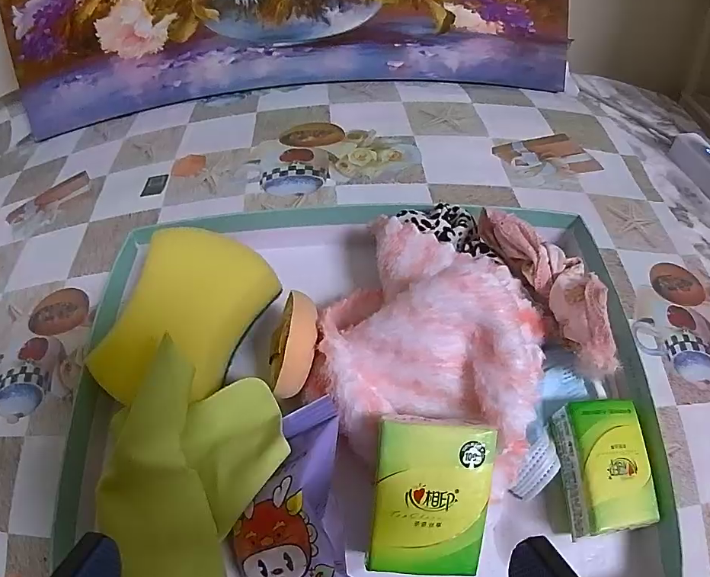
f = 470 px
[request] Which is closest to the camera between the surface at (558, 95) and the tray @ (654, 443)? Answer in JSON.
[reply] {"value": "tray @ (654, 443)"}
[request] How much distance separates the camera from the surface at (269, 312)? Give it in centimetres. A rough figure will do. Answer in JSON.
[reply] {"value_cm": 27}
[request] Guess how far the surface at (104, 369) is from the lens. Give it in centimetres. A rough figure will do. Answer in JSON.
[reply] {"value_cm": 21}
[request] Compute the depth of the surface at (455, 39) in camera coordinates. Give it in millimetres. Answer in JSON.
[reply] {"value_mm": 429}
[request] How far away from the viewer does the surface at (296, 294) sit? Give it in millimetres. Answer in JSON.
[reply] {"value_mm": 222}
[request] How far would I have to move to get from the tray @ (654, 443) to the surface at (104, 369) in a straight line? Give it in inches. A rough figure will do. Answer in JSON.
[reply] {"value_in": 11}
